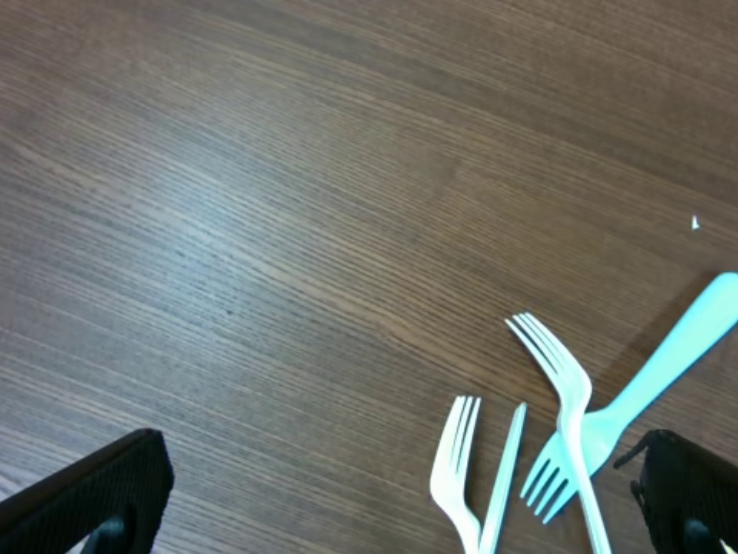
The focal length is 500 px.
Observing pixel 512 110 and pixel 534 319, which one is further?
pixel 512 110

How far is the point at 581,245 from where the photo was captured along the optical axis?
0.25m

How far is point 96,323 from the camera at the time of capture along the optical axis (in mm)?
241

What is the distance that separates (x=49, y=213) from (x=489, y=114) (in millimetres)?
226

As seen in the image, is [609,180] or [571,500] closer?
[571,500]

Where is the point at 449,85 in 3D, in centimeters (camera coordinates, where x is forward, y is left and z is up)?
(26.8, -4.4, 10.4)

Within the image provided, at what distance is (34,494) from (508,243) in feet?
0.71

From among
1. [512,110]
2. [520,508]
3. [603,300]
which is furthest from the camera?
[512,110]

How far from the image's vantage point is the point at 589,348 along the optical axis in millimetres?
238

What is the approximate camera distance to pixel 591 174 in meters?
0.26

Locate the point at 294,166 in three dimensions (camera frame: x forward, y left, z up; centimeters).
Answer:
(25.7, 3.7, 5.6)

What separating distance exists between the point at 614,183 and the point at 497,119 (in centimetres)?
7.1

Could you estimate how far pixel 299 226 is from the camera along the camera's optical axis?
0.822 ft

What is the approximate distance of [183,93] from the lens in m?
0.27

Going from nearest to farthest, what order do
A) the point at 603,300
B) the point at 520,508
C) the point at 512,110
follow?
the point at 520,508 < the point at 603,300 < the point at 512,110

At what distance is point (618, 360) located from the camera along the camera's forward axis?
9.31 inches

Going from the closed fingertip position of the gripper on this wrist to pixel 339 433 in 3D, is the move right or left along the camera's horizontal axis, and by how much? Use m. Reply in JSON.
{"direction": "left", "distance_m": 0.020}

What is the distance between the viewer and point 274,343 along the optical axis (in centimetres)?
23.9

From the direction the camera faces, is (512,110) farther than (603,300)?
Yes

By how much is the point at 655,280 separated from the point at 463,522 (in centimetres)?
15.3

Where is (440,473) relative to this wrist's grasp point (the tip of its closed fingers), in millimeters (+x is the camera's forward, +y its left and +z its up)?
(129, -26, -55)

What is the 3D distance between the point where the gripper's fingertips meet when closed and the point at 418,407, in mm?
141

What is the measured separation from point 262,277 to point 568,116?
183 mm

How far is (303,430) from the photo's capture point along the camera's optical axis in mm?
230

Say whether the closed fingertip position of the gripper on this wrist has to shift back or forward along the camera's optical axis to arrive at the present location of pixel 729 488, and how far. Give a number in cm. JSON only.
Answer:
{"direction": "back", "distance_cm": 2.9}

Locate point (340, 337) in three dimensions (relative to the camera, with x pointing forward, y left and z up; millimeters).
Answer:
(239, 13, -29)
